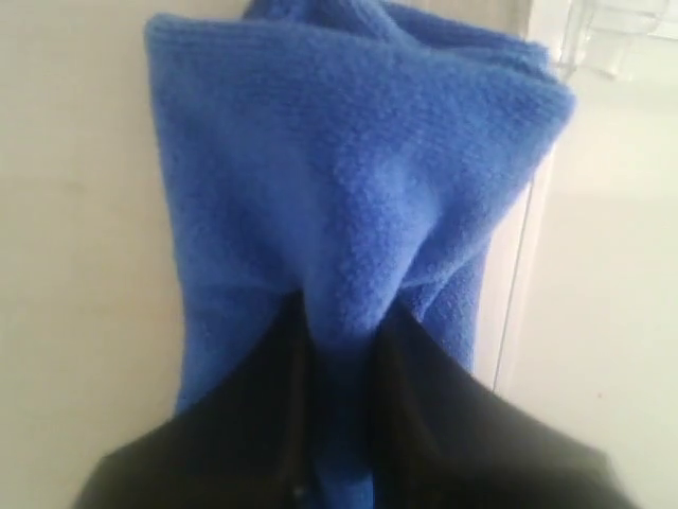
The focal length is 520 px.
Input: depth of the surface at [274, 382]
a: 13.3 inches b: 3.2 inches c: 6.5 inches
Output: b
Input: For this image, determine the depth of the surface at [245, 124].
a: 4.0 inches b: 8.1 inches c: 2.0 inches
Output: a
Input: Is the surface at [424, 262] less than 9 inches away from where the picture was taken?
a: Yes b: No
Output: a
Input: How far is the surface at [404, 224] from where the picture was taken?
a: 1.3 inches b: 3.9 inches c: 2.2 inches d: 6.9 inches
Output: b
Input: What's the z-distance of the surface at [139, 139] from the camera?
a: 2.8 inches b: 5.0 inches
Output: b
